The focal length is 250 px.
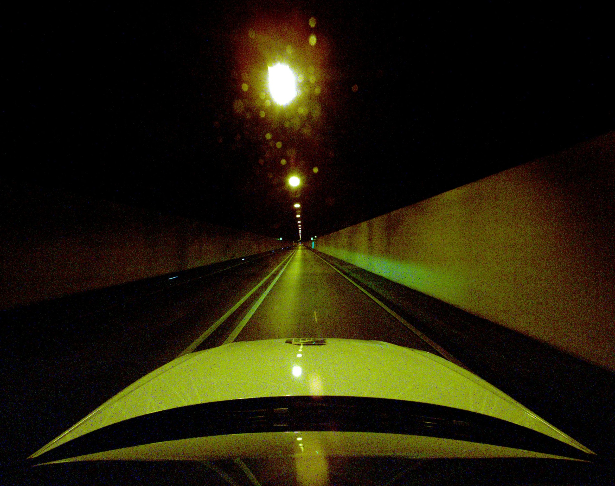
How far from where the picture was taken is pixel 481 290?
4.82 meters

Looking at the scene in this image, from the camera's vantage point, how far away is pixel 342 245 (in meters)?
21.7

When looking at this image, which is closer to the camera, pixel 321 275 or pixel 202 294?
pixel 202 294

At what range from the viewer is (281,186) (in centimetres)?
1478

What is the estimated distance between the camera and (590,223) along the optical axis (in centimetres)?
303

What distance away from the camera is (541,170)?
144 inches

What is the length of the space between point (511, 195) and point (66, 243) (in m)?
9.89

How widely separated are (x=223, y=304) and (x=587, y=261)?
21.6 feet

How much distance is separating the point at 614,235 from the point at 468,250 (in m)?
2.44

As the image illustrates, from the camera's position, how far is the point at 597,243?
296 cm

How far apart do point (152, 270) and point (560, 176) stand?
39.0 feet

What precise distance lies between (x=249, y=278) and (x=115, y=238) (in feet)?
16.9

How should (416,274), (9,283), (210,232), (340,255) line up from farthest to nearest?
(340,255) > (210,232) > (416,274) > (9,283)

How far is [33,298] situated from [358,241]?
44.6 feet

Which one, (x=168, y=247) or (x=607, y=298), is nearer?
(x=607, y=298)

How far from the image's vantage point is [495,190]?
4542mm

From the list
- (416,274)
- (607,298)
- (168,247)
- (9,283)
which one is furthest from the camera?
(168,247)

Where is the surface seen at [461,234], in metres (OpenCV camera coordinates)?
(3.29, -0.18, 5.47)

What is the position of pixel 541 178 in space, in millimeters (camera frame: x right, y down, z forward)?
(3332, -908, 3666)

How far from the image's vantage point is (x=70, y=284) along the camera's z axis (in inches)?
258

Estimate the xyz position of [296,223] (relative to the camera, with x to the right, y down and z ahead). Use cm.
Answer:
(-190, -328, 4261)

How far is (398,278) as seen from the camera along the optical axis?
9.03m

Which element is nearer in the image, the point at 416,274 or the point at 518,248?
the point at 518,248
